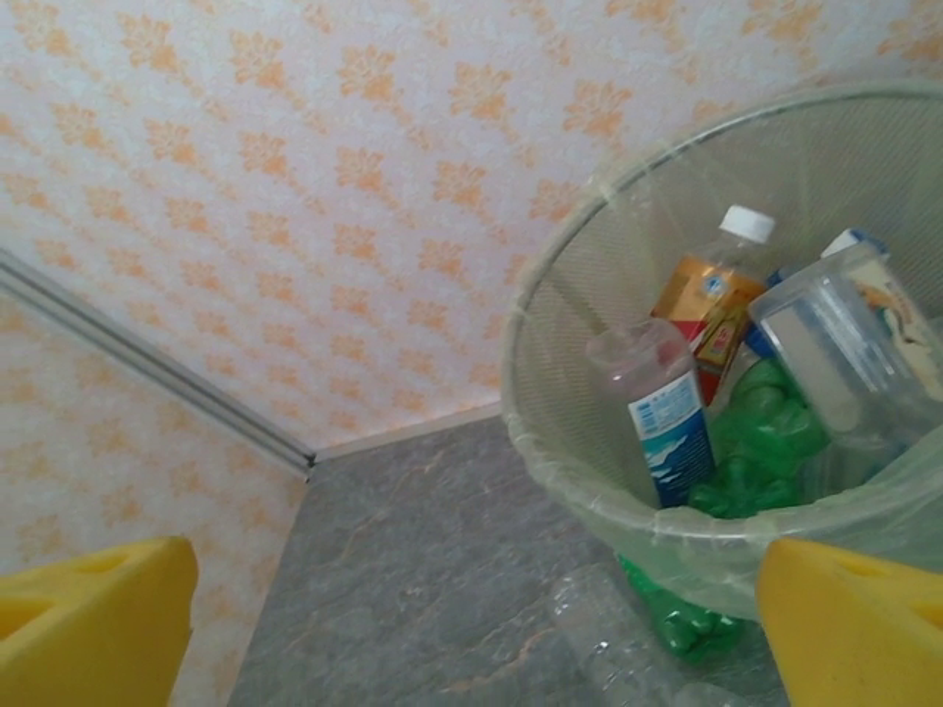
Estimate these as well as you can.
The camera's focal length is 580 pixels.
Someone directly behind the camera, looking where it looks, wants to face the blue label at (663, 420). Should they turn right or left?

right

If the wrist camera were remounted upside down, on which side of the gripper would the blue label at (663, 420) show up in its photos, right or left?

left

